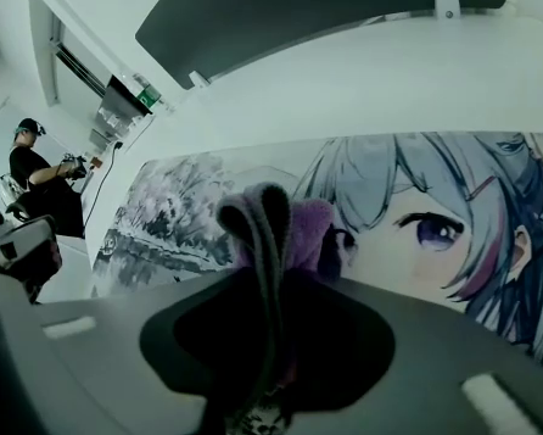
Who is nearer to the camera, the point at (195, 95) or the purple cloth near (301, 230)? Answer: The purple cloth near (301, 230).
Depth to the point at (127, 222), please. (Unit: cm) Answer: 30.7 centimeters.
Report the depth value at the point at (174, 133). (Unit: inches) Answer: 14.7 inches.
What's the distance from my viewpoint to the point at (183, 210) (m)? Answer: 0.220 meters.
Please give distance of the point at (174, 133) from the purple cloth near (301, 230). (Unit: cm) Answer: 41.4 centimeters.
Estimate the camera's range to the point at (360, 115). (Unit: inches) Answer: 5.6 inches.
